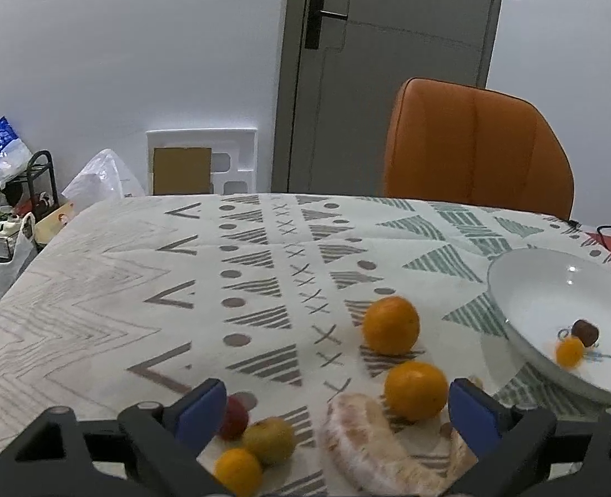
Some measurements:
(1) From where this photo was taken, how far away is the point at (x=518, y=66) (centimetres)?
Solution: ~135.7 cm
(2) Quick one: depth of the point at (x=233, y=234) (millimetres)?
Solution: ~419 mm
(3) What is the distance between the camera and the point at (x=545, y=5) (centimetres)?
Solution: ~113.7 cm
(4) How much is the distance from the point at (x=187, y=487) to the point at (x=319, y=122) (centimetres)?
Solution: ~167.1 cm
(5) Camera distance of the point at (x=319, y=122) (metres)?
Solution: ~1.635 m
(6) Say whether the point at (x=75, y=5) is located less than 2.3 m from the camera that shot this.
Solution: yes
